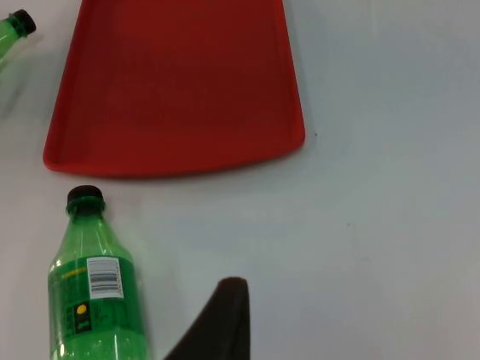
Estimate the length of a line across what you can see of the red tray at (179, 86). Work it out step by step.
Actual size ≈ 26.0 cm
Edges: (61, 82), (289, 46)
Size in pixels = √((289 − 61)² + (82 − 46)²) = 231 px
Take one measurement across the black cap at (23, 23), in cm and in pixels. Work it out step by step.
Actual size ≈ 2.8 cm
Edges: (17, 11), (28, 33)
Size in pixels = √((28 − 17)² + (33 − 11)²) = 25 px
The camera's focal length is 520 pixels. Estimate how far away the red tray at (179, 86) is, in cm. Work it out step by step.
Distance from the camera = focal length × actual size / size in pixels = 520 × 26.0 / 231 = 58.5 cm
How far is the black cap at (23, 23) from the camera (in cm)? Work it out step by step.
Distance from the camera = focal length × actual size / size in pixels = 520 × 2.8 / 25 = 58.2 cm
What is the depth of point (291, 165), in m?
0.508
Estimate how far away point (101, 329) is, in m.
0.354
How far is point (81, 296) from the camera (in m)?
0.368
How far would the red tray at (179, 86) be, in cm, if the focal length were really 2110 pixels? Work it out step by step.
Distance from the camera = focal length × actual size / size in pixels = 2110 × 26.0 / 231 = 237.5 cm
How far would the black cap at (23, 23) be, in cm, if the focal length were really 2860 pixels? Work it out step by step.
Distance from the camera = focal length × actual size / size in pixels = 2860 × 2.8 / 25 = 320.3 cm
